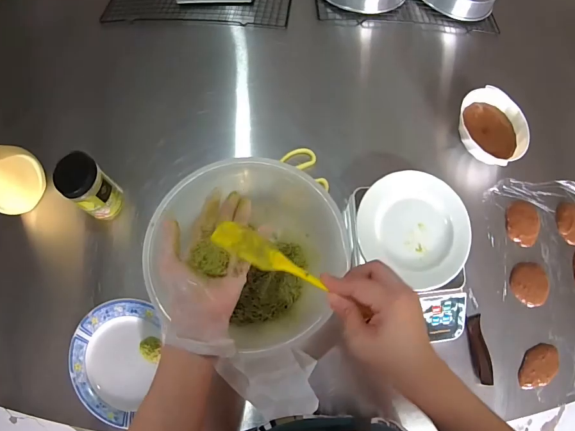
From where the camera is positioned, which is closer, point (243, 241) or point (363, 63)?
point (243, 241)

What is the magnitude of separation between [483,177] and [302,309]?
0.381 meters

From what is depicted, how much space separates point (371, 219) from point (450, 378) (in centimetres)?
26.0

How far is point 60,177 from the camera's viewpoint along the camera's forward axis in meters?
0.470

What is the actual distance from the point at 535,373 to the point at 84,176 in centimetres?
73.3

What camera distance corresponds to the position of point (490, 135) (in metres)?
0.588

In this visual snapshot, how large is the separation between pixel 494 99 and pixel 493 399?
0.481m

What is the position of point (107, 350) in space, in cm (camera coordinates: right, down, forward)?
(-25.0, 19.4, 49.2)

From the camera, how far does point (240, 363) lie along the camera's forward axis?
1.611 ft

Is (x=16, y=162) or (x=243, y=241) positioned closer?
(x=243, y=241)

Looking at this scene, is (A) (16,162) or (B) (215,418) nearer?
(A) (16,162)

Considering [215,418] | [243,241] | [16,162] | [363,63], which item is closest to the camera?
[243,241]

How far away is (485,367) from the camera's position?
0.490 metres

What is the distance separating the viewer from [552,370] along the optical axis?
496 millimetres

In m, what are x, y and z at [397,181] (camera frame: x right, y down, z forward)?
(0.152, -0.046, 0.526)

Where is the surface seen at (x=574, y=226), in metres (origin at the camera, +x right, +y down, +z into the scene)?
(0.522, 0.023, 0.569)

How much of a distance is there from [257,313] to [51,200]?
42.6cm

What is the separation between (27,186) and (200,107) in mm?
1462

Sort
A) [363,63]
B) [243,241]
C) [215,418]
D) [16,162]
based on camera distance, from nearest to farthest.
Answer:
[243,241], [16,162], [215,418], [363,63]

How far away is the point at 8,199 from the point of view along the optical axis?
51.4 cm

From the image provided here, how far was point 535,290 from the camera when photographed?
1.758ft

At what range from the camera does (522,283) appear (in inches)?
21.29

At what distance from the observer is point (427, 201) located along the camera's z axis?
518 mm
